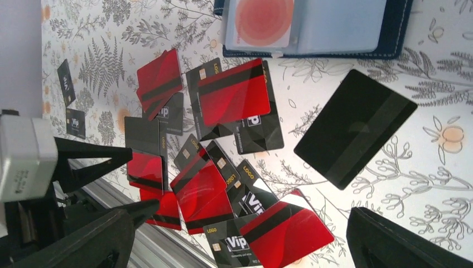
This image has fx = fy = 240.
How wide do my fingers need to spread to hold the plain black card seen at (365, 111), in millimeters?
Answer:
53 mm or so.
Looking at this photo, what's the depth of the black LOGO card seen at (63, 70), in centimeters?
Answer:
Roughly 48.2 cm.
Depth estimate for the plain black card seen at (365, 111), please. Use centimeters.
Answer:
It's roughly 18.4 cm from the lens.
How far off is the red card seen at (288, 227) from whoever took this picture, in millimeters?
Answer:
That's 228 mm.
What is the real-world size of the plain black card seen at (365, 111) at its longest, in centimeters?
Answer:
About 8.4 cm.
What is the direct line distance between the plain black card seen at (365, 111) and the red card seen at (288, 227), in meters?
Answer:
The distance is about 0.125 m.
